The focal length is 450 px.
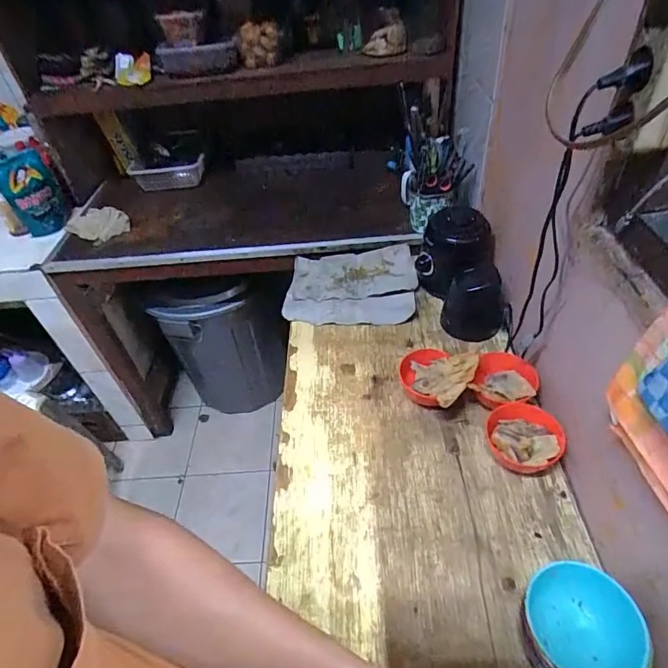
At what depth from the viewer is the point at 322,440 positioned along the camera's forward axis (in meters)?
0.75

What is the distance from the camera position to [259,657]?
1.116 feet

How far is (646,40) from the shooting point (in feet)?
1.36

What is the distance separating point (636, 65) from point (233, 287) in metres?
1.14

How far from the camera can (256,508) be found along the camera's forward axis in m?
1.50

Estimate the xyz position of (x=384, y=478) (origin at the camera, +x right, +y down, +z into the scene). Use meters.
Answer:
(0.079, 0.224, 0.697)

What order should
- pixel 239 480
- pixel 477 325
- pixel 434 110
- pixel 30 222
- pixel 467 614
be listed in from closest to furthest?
pixel 467 614, pixel 477 325, pixel 434 110, pixel 30 222, pixel 239 480

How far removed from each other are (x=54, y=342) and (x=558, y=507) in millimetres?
1392

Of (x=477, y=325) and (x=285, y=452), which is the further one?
(x=477, y=325)

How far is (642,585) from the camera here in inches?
19.64

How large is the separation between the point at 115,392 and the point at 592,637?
1.43 meters

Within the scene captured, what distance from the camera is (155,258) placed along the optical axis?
3.777 feet

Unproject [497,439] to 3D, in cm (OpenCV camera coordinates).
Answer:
(25.1, 16.3, 69.0)

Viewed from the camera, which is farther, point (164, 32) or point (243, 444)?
point (243, 444)

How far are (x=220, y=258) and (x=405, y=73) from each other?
2.484 feet

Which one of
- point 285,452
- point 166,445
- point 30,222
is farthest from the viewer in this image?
point 166,445

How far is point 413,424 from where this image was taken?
76.5 centimetres

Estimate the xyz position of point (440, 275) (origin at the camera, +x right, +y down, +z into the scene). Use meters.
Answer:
(0.229, -0.125, 0.964)

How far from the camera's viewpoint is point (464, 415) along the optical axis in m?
0.76

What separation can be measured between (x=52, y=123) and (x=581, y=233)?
1.40 meters

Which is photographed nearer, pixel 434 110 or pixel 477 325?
pixel 477 325

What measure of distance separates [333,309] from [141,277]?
56.8 cm

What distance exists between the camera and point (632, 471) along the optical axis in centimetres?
52.6
